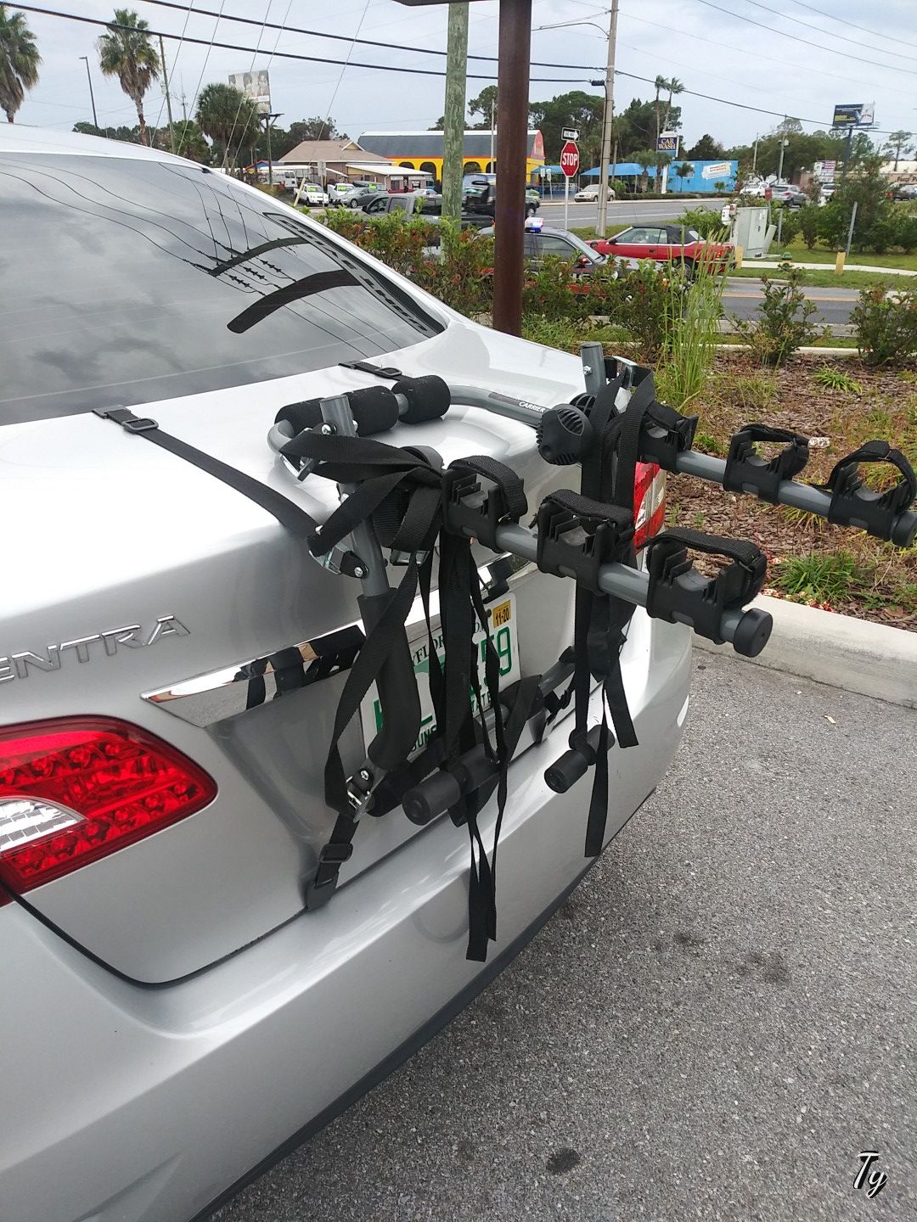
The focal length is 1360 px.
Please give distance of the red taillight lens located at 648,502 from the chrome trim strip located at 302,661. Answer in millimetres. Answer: That's roughly 918 millimetres.
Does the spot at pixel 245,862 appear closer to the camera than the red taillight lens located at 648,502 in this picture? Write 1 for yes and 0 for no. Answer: 1
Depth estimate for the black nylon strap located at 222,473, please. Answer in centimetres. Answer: Looks like 185.4 centimetres.
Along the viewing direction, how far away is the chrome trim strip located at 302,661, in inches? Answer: Depth: 70.6 inches.
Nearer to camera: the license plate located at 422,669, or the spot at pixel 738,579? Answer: The closer one is the spot at pixel 738,579.
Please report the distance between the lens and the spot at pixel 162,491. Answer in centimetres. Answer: That's 179.8 centimetres.
